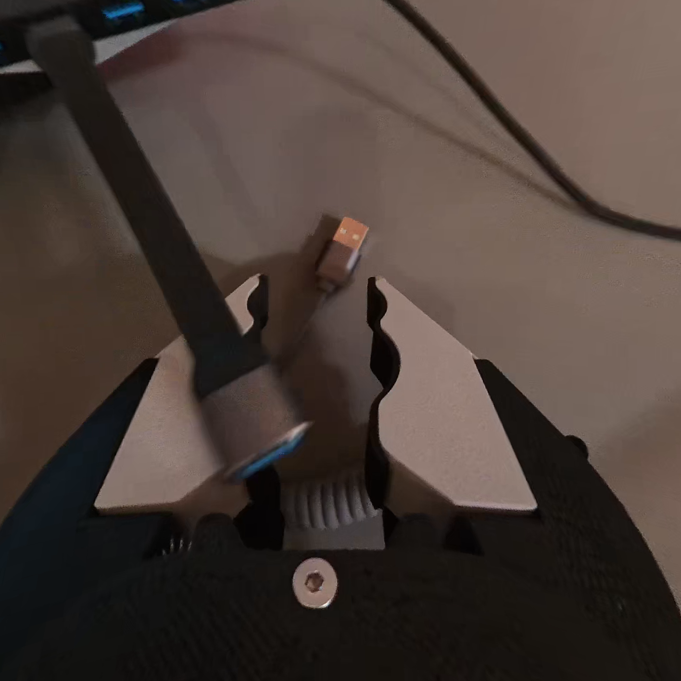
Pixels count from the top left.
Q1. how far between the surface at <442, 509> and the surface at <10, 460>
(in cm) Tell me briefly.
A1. The distance of the surface at <442, 509> from the surface at <10, 460> is about 20.2 centimetres.

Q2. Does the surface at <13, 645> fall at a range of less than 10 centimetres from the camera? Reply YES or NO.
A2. YES

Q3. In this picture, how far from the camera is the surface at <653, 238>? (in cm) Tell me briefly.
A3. From the lens, the surface at <653, 238> is about 15.4 centimetres away.

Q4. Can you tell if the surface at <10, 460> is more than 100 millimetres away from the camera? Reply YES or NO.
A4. YES

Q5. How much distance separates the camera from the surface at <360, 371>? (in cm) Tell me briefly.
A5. The distance from the camera to the surface at <360, 371> is 16.1 centimetres.

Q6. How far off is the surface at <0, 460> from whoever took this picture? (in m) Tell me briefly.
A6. The surface at <0, 460> lies at roughly 0.175 metres from the camera.

